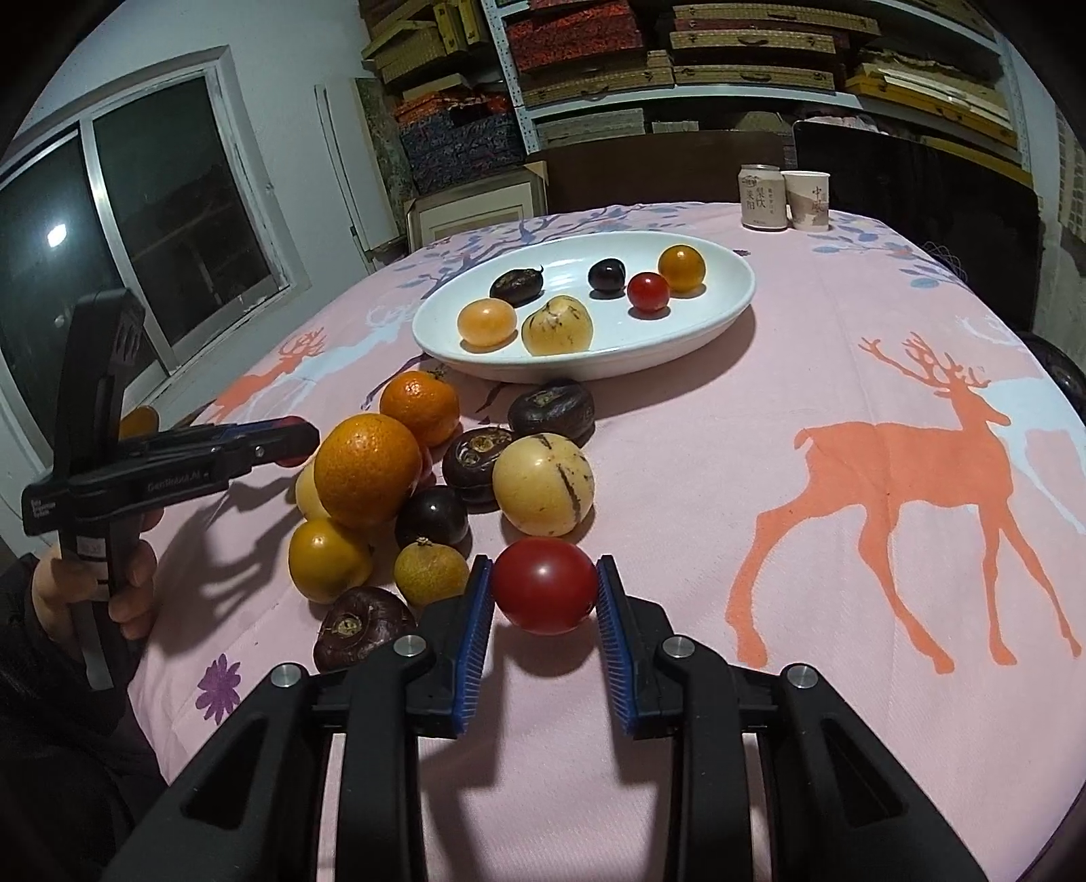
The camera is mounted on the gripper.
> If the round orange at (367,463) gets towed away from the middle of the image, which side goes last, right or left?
right
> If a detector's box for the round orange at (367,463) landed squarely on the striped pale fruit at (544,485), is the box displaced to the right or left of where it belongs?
right
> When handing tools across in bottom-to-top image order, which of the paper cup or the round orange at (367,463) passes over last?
the paper cup
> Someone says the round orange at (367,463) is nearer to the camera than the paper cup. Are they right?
yes
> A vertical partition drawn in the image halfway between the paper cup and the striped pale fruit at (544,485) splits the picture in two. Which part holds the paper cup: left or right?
right
